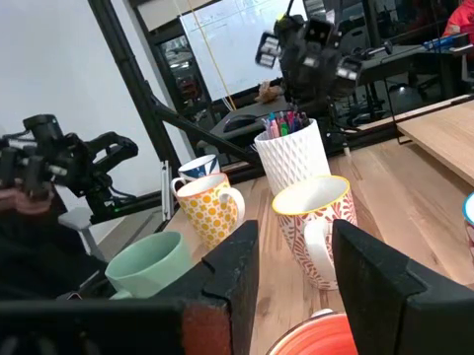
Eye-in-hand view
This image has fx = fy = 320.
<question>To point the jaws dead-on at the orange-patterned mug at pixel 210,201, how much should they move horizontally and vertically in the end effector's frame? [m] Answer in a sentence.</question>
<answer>The alignment correction needed for the orange-patterned mug at pixel 210,201 in the gripper frame is 0.097m to the left and 0.141m down.</answer>
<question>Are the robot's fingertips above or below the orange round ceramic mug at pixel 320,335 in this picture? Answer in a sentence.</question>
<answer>The robot's fingertips appear above the orange round ceramic mug at pixel 320,335 in the picture.</answer>
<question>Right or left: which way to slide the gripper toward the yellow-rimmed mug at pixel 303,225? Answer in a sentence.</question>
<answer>For alignment with the yellow-rimmed mug at pixel 303,225, the direction of travel is right.</answer>
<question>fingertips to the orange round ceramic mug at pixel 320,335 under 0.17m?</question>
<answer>yep</answer>
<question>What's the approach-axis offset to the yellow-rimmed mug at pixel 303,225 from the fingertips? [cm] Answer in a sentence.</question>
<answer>Looking down the gripper's axis, the fingertips are behind the yellow-rimmed mug at pixel 303,225 by 17.8cm.</answer>
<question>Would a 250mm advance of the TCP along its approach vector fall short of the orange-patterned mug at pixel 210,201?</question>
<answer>yep</answer>
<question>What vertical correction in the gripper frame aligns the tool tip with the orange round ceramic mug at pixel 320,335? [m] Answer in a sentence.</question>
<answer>In the gripper frame, the vertical correction needed to align with the orange round ceramic mug at pixel 320,335 is 0.093m down.</answer>
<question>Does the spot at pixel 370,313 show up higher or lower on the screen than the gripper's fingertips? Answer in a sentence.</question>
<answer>The spot at pixel 370,313 is lower in the 2D image.</answer>
